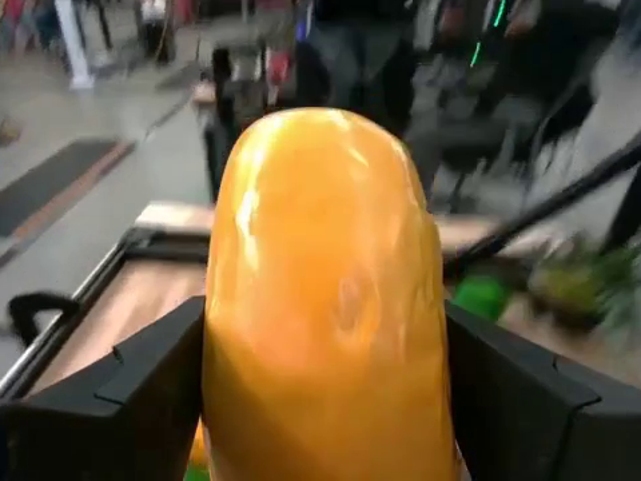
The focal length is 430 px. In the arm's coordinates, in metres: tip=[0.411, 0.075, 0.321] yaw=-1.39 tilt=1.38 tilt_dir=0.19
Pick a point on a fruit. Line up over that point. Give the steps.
Fruit: pixel (323, 294)
Where the gripper would land: (327, 319)
Offset right in the image ≈ -0.003 m
Offset up in the image ≈ -0.020 m (as if seen from straight overhead; perspective puts the point's pixel above the landing spot)
Image right, in the arm's axes = (cos(yaw), sin(yaw)) = (cos(-1.39), sin(-1.39)) = (0.180, -0.984)
Image up, in the arm's axes = (-sin(yaw), cos(yaw)) = (0.984, 0.180)
Move = offset right × image right + offset up × image up = -0.003 × (0.180, -0.984) + (-0.020) × (0.984, 0.180) = (-0.020, -0.001) m
Goal = tip + move = (0.411, 0.075) + (-0.020, -0.001) = (0.391, 0.074) m
Distance to move = √((-0.020)² + (-0.001)²) = 0.02002 m
Lined up already (within 0.02 m)? 0.02002 ≥ 0.02, so no
